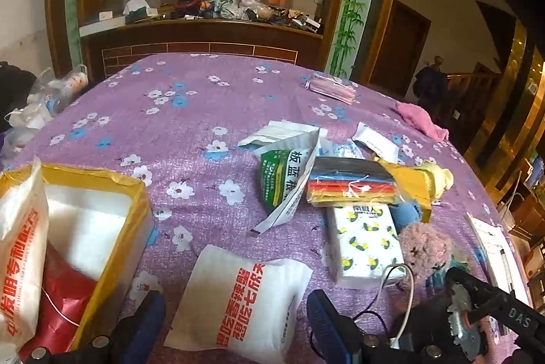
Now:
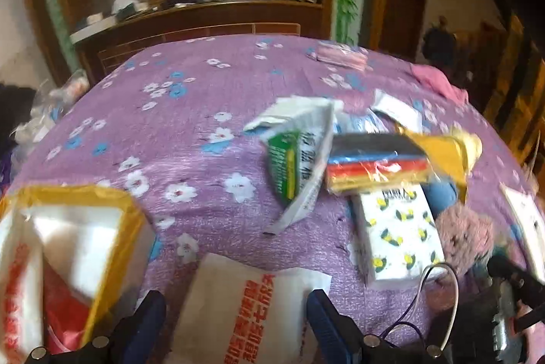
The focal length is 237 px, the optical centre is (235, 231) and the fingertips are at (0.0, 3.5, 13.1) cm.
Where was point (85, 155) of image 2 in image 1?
[89, 146]
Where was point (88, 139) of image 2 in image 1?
[92, 132]
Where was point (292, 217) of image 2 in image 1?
[276, 219]
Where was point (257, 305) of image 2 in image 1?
[247, 290]
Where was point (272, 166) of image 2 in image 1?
[262, 177]
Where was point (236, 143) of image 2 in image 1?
[232, 155]
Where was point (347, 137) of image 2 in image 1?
[328, 159]
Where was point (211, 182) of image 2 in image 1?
[207, 185]
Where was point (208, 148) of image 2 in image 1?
[208, 156]
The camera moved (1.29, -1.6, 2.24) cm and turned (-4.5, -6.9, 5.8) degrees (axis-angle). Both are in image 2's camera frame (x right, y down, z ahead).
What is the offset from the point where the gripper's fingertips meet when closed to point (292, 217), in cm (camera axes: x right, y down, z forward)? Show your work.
Match in image 1: (276, 219)
Lens distortion: small
With the camera's turn undone = (276, 219) rotated by (4.5, 6.9, -5.8) degrees = (304, 194)
Disparity in y = 194 - 217 = -23 px
Pixels from centre = 194 - 231 = -37 px
Depth = (focal length · move down - pixels from centre · move ahead) / disparity = (237 · (-1.6) - (-37) · 2.24) / (-23) = (-379.2 - (-82.88)) / (-23) = -296.32 / (-23) = 12.9 cm
Right of the camera = (x - centre x) · depth / focal length = (292 - 235) · 12.9 / 237 = 3.1 cm
Down from the camera = (y - centre y) · depth / focal length = (217 - 231) · 12.9 / 237 = -0.8 cm
Offset = (right, down, depth) - fingertips = (3.1, -0.8, 12.9) - (0.0, 3.5, 13.1) = (3.1, -4.3, -0.2) cm
Between the fingers? no
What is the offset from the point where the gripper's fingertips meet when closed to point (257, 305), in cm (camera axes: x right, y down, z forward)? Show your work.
Match in image 1: (247, 290)
Lens distortion: small
With the camera's turn undone = (247, 290) rotated by (4.5, 6.9, -5.8) degrees = (280, 268)
Disparity in y = 268 - 305 = -37 px
Pixels from centre = 268 - 231 = 37 px
Depth = (focal length · move down - pixels from centre · move ahead) / disparity = (237 · (-1.6) - 37 · 2.24) / (-37) = (-379.2 - 82.88) / (-37) = -462.08 / (-37) = 12.5 cm
Right of the camera = (x - centre x) · depth / focal length = (257 - 235) · 12.5 / 237 = 1.2 cm
Down from the camera = (y - centre y) · depth / focal length = (305 - 231) · 12.5 / 237 = 3.9 cm
Offset = (right, down, depth) - fingertips = (1.2, 3.9, 12.5) - (0.0, 3.5, 13.1) = (1.2, 0.4, -0.6) cm
Between the fingers? yes
